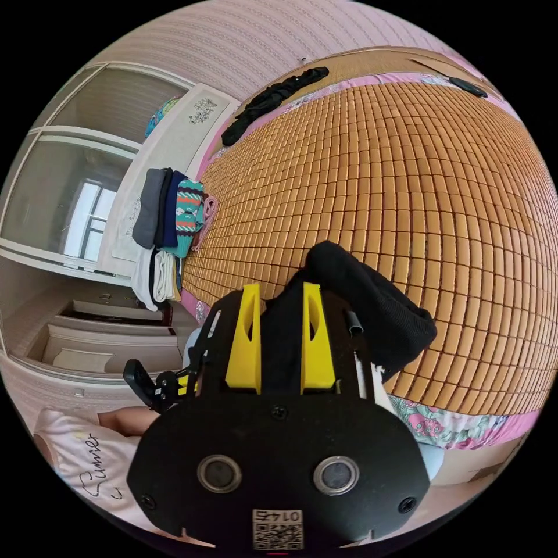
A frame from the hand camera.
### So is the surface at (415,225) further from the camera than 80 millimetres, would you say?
Yes.

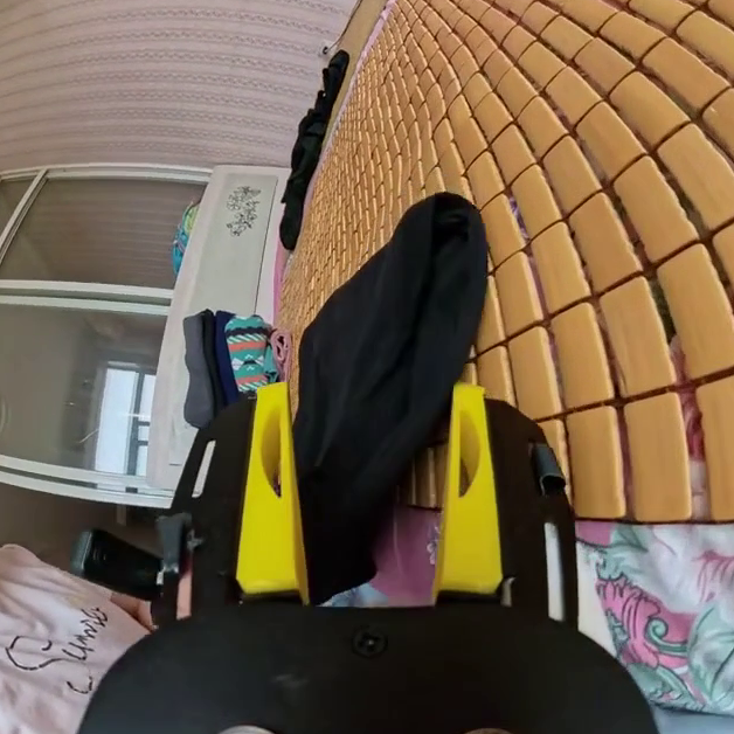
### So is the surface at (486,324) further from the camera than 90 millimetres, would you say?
Yes.

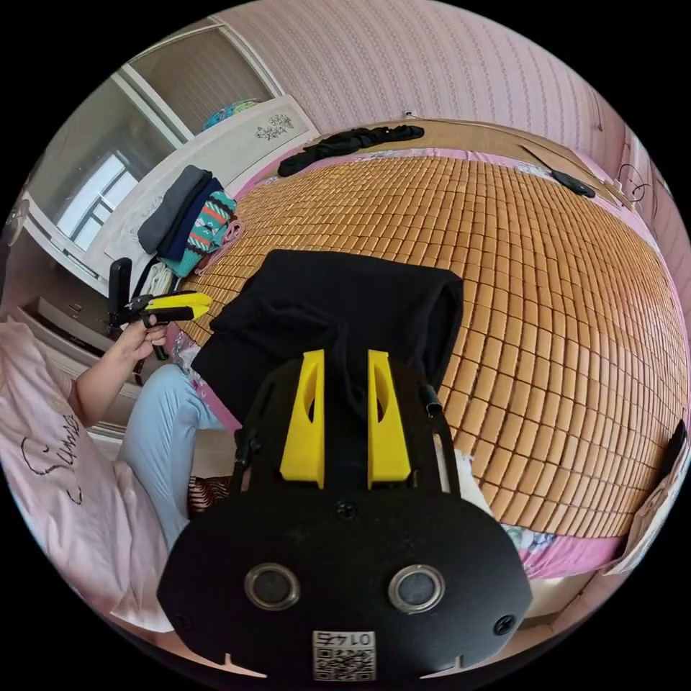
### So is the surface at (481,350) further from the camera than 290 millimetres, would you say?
No.

